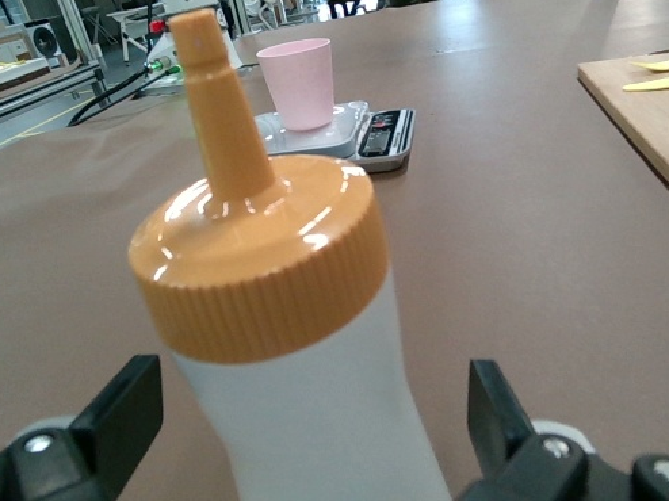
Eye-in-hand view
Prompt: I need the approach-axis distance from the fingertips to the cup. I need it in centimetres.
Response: 36.7 centimetres.

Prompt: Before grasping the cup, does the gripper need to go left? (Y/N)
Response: Y.

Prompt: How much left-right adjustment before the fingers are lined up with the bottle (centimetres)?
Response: Left by 0.5 centimetres.

